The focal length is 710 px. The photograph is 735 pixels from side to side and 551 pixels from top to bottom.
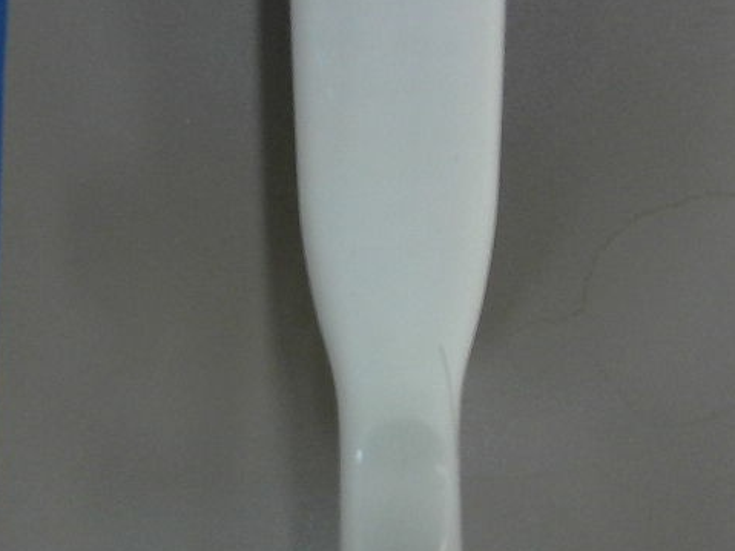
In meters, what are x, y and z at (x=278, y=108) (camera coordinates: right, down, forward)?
(-0.025, -0.046, 0.194)

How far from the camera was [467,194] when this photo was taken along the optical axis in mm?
150

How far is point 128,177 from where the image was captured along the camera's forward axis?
195 millimetres

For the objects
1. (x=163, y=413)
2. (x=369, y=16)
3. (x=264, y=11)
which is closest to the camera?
(x=369, y=16)

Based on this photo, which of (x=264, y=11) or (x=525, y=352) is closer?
(x=264, y=11)

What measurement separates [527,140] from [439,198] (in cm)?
6.2

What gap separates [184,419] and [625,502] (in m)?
0.137

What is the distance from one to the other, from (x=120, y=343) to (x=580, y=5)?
0.160 m

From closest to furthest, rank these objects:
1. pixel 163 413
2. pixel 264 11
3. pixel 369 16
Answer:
pixel 369 16 → pixel 264 11 → pixel 163 413

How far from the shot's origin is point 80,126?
19.2cm

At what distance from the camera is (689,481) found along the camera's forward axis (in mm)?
223

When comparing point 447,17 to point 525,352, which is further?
point 525,352

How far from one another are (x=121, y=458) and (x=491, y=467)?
0.367ft

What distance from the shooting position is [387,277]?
14.9 centimetres

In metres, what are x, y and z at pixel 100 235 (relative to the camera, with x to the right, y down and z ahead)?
(-0.076, -0.011, 0.198)

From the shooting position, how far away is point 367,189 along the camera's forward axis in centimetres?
14.8

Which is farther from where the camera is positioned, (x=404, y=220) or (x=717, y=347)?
(x=717, y=347)

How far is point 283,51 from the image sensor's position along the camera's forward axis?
19.0 centimetres

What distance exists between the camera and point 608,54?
19.5 cm

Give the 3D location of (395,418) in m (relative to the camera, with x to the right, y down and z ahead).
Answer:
(0.006, 0.030, 0.151)

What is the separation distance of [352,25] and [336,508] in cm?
14.4

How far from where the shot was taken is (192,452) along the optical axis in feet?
0.699

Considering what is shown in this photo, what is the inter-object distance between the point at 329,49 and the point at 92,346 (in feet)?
0.376
